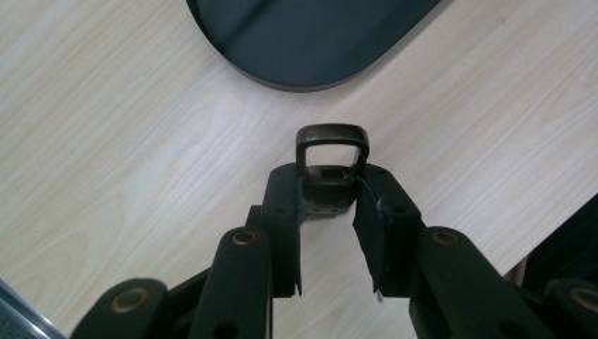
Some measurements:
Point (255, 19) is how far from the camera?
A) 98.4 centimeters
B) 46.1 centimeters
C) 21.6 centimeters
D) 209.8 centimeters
C
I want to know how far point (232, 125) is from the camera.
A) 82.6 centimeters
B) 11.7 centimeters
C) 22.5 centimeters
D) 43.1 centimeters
C
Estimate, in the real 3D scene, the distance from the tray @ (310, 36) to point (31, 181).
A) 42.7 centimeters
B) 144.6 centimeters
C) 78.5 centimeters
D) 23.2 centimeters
D
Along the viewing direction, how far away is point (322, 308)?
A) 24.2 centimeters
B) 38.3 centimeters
A
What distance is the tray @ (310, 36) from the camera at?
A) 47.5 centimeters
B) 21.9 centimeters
B
